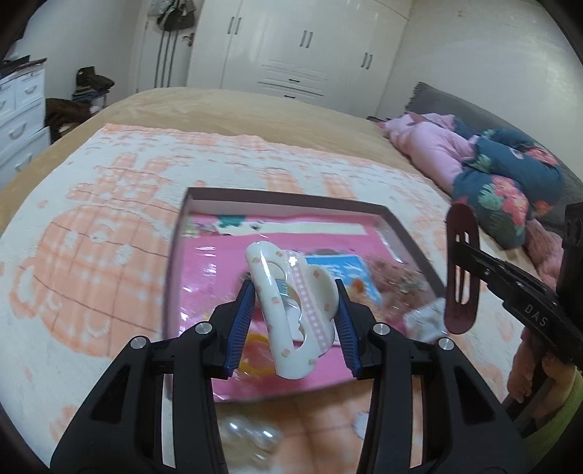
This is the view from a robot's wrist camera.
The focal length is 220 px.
What's the camera depth reading for the tray at (288,199)?
Looks like 29.8 centimetres.
Work out how far the tray at (288,199) is from the surface at (429,214).
Around 37.3 centimetres, point to point.
Tell me how far into the scene the surface at (238,97) sits, measured from the camera.
Roughly 108.0 centimetres from the viewpoint.
Work out how far the surface at (429,214) is from the camera's viewpoint.
46.5 centimetres, roughly.
